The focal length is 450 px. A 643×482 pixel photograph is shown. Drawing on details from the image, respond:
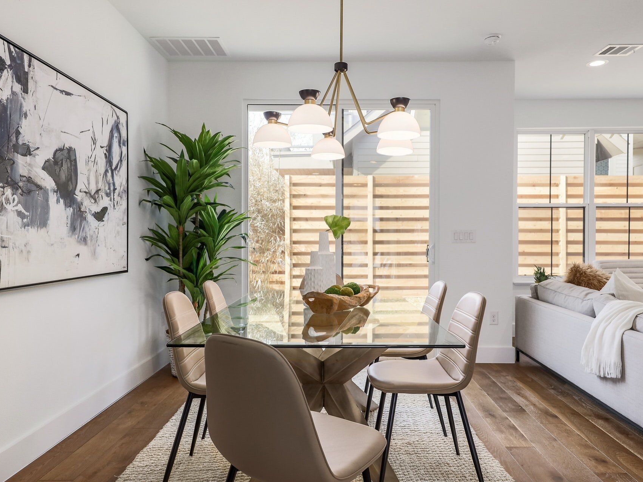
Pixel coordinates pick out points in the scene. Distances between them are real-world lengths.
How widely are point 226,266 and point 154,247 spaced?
24.9 inches

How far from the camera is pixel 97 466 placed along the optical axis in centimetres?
208

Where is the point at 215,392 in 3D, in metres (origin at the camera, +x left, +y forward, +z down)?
(0.29, 1.21, 0.41)

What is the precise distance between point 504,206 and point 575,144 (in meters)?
1.92

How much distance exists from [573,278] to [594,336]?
1.14 metres

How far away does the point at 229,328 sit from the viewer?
1.78 metres

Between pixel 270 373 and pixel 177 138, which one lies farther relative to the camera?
pixel 177 138

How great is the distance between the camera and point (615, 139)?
5120mm

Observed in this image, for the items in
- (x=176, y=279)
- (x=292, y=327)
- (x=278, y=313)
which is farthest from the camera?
(x=176, y=279)

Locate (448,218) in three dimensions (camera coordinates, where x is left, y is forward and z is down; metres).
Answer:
(-1.12, 3.97, -0.20)

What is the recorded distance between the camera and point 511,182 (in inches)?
155

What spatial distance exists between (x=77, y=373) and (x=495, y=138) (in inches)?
143

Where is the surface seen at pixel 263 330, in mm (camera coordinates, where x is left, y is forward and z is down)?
(227, 1737, 347)

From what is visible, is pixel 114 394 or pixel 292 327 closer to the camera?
pixel 292 327

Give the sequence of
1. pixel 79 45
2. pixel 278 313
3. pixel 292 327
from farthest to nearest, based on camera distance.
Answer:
pixel 79 45 → pixel 278 313 → pixel 292 327

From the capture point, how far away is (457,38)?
347 cm

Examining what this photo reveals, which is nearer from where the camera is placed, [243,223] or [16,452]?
[16,452]

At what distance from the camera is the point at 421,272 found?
13.4 feet

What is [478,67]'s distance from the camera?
3938mm

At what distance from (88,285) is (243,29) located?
2102mm

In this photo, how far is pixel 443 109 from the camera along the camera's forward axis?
396cm

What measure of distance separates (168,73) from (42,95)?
191cm

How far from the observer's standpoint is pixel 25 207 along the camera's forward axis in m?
2.06
